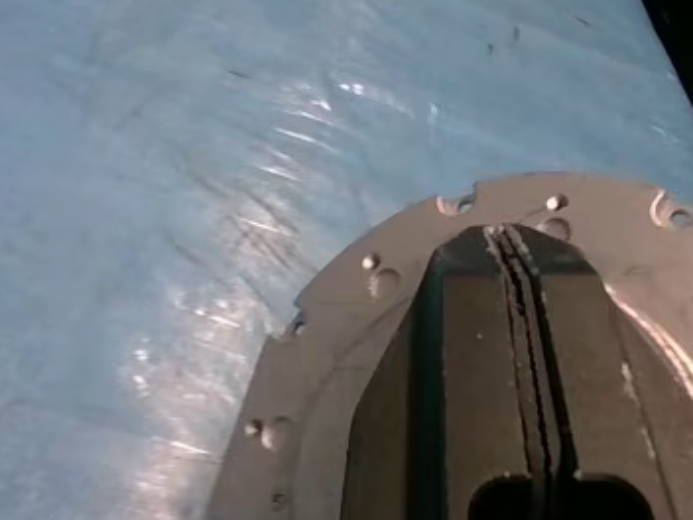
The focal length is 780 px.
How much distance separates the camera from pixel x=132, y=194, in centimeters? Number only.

21.4

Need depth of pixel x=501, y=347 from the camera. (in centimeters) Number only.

7.1

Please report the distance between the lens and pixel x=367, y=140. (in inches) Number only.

10.7

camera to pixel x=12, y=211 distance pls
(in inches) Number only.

7.7

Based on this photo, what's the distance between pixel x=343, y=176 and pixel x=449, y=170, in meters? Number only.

0.046

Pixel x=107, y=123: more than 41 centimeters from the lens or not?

no

